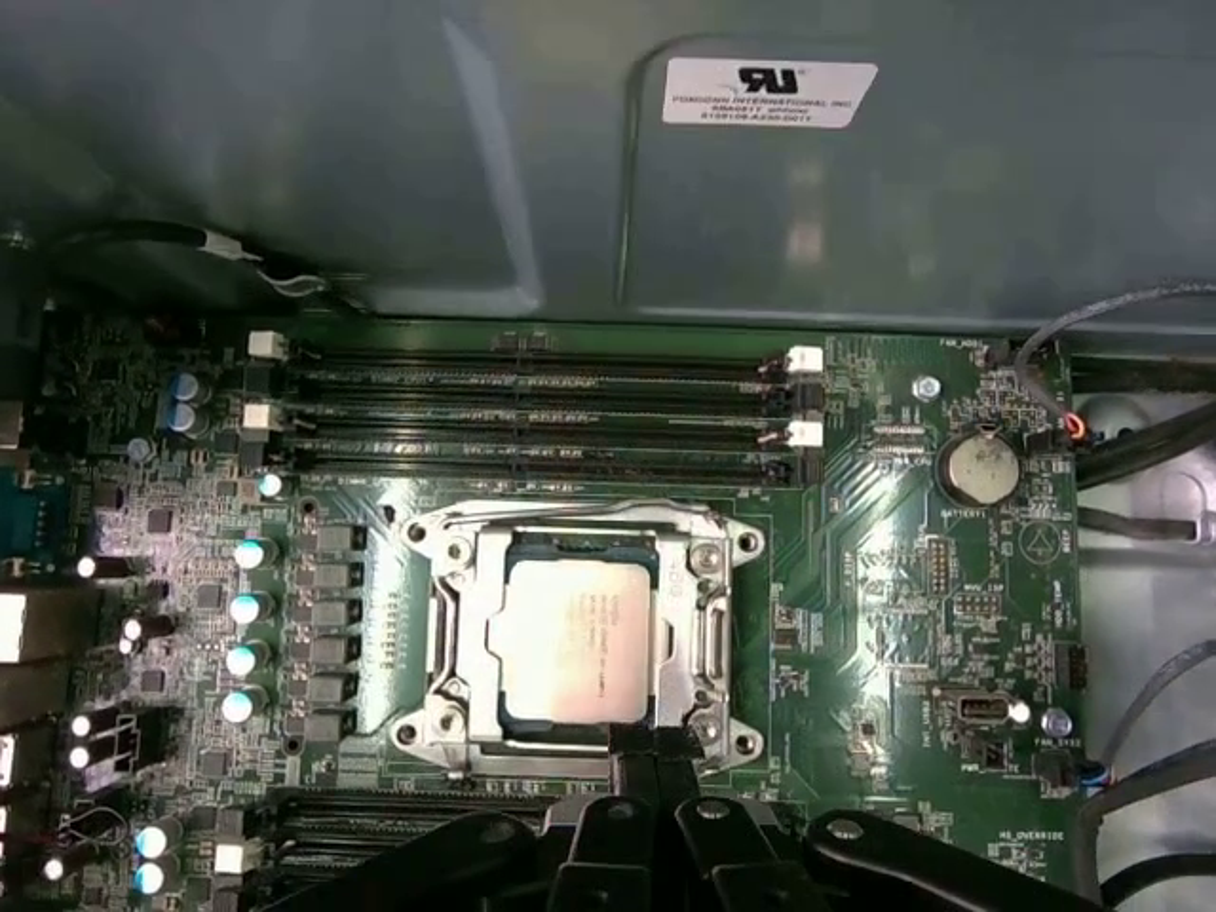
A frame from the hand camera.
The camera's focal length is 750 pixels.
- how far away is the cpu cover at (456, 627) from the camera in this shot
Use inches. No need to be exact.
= 8
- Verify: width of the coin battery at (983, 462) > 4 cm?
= No.
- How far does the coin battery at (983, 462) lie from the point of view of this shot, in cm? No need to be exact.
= 21
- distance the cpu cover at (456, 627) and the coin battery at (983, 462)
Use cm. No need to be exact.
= 15
